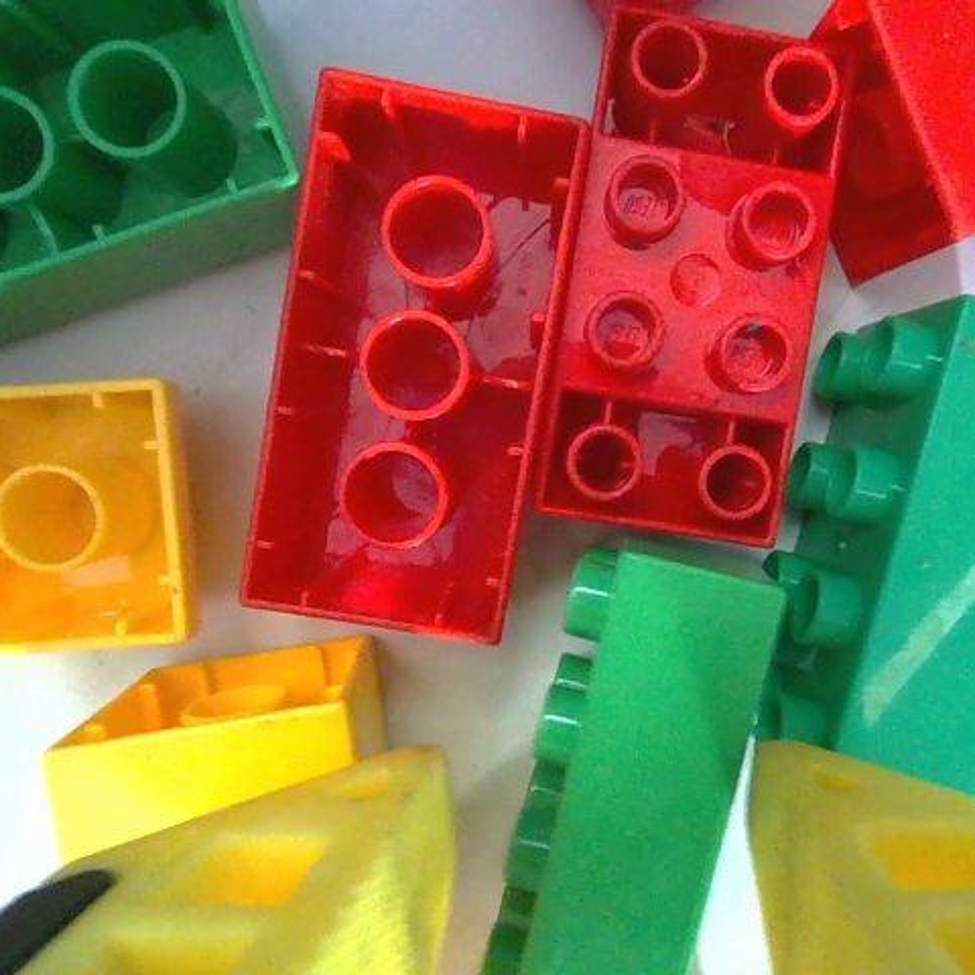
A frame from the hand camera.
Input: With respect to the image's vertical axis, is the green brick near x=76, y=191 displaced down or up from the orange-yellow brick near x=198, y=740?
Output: up
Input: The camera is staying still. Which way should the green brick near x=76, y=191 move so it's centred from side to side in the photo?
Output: right
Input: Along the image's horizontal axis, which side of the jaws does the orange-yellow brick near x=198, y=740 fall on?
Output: left
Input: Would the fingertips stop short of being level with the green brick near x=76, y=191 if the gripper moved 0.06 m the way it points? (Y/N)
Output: N.
